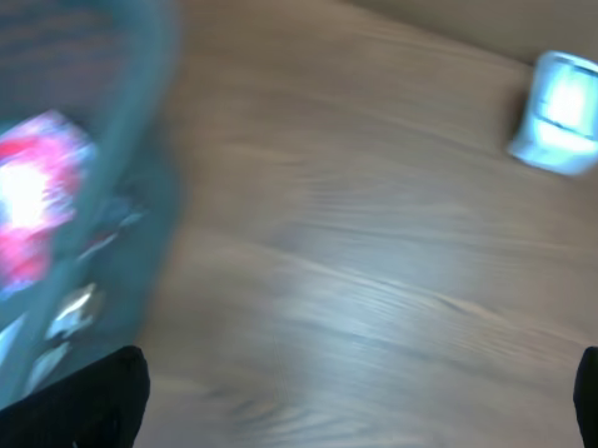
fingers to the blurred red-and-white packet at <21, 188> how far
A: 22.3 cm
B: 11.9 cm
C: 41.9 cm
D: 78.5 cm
C: 41.9 cm
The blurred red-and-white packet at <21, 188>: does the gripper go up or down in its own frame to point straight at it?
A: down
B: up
A: down
